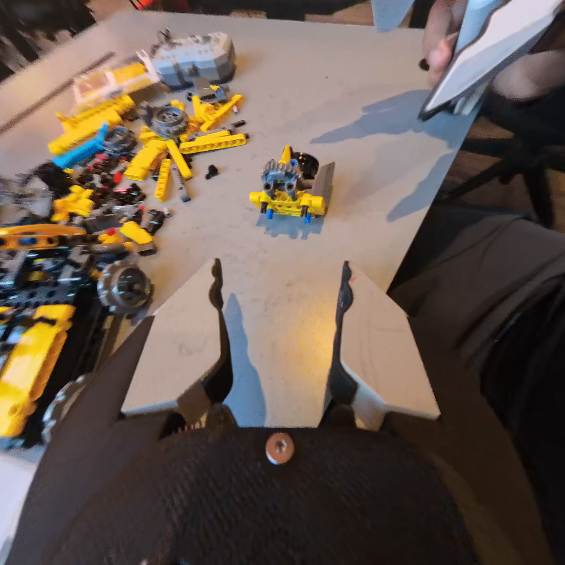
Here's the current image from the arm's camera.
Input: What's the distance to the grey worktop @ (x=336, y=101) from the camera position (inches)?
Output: The depth is 10.6 in.
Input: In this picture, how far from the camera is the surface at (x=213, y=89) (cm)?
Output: Estimated at 30.4 cm.
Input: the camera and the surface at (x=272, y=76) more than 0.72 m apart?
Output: no
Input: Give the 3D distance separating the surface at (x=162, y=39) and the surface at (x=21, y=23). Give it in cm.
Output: approx 202.4 cm
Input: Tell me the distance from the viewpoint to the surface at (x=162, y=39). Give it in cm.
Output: Looks like 42.1 cm.
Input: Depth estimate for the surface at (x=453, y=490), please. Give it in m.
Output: Looks like 0.045 m.
